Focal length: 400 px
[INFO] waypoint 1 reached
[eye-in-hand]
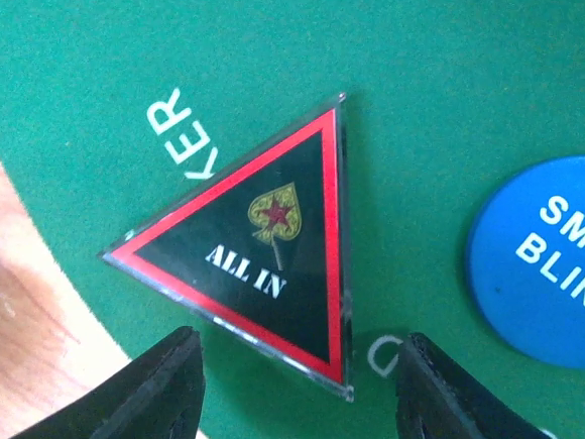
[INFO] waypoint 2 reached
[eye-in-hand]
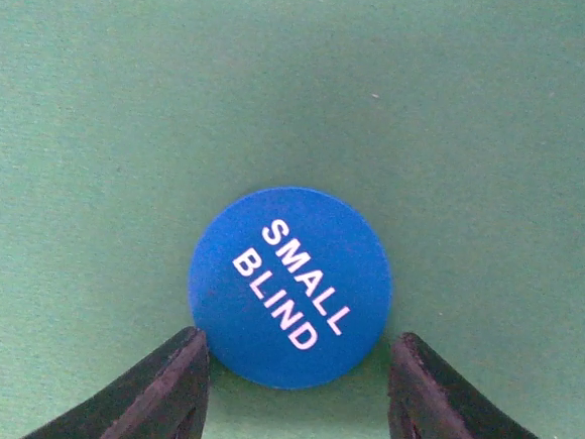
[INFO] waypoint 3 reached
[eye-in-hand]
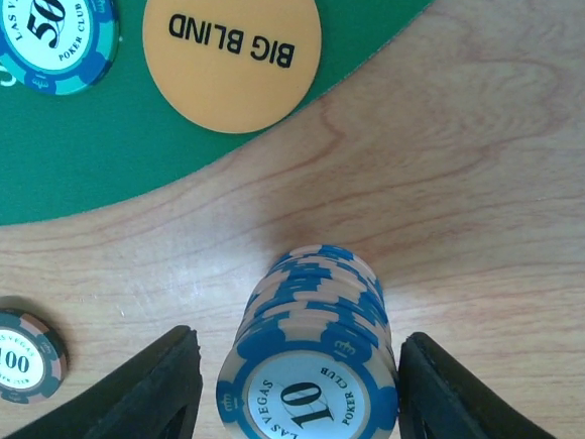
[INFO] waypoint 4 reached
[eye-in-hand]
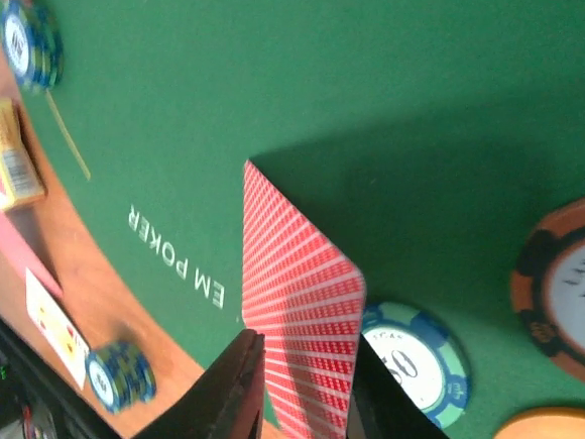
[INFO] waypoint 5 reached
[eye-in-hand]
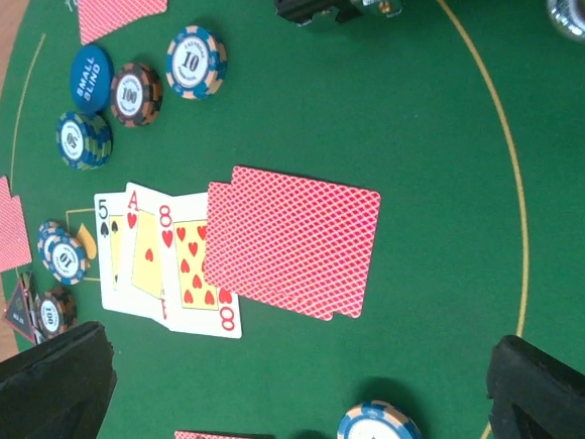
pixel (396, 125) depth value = 17.6 centimetres
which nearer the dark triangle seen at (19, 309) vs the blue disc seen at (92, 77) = The blue disc
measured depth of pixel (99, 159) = 28.0 centimetres
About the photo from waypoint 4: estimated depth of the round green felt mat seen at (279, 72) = 11.7 centimetres
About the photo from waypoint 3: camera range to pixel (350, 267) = 11.0 centimetres
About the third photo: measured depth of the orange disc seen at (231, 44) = 10.5 centimetres
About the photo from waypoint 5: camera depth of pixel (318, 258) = 20.3 centimetres
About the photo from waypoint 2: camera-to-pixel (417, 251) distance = 9.7 centimetres
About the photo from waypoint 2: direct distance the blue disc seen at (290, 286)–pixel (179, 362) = 2.9 centimetres
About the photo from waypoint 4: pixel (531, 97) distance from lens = 7.9 centimetres
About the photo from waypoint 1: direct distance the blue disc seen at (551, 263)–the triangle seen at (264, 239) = 6.4 centimetres
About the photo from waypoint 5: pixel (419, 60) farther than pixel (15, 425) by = 10.3 centimetres
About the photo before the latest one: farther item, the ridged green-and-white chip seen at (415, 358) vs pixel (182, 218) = Pixel (182, 218)
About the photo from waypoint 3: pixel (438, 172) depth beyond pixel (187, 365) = 4.3 centimetres
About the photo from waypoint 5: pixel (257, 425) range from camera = 23.5 centimetres
